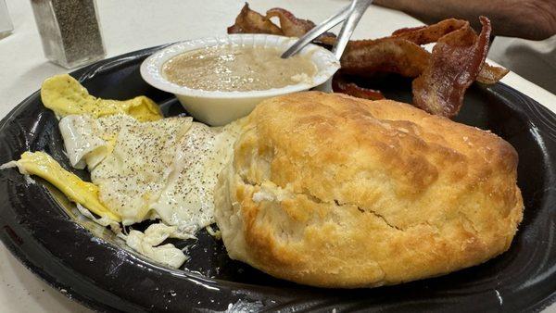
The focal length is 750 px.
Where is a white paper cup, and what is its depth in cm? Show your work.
Position in the image: (232, 101)
Opposite edges: (150, 84), (339, 66)
Size in pixels = √((339 - 150)² + (84 - 66)²) = 190 px
Physical size ≈ 9.5 cm
Depth = focal length · physical size / size in pixels = 750 · 9.5 / 190 = 37.5 cm
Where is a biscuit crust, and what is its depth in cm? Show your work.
Position in the image: (365, 192)
Opposite edges: (218, 186), (521, 197)
Size in pixels = √((521 - 218)² + (197 - 186)²) = 303 px
Physical size ≈ 11.0 cm
Depth = focal length · physical size / size in pixels = 750 · 11.0 / 303 = 27.2 cm
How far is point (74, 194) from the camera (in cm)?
31.3
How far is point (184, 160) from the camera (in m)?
0.34
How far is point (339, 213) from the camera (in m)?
0.27
